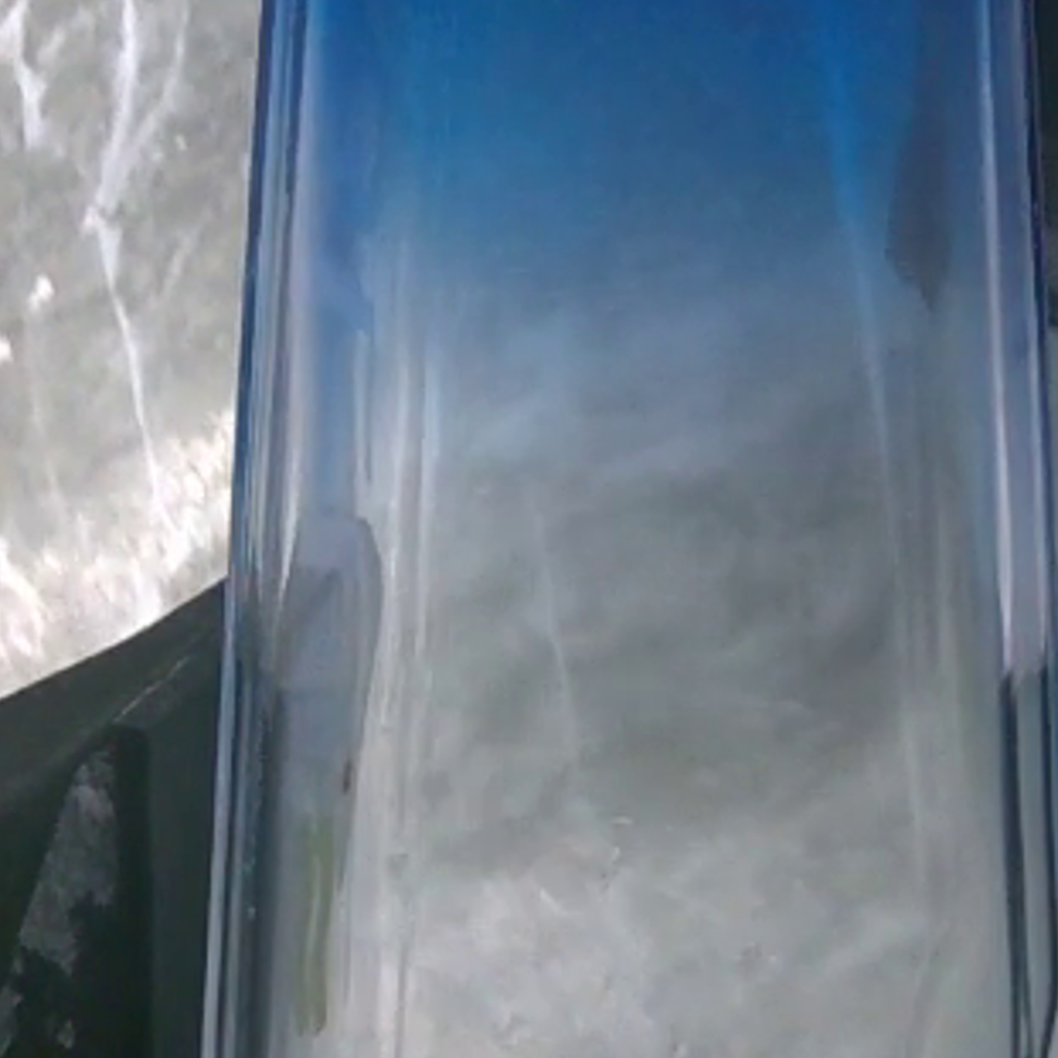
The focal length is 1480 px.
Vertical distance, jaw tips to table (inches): 3.1
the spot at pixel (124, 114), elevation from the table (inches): 0.0
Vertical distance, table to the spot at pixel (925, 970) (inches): 5.1
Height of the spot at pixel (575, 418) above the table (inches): 4.8
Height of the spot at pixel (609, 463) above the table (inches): 4.9
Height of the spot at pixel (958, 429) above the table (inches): 4.9
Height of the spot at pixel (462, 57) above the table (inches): 4.6
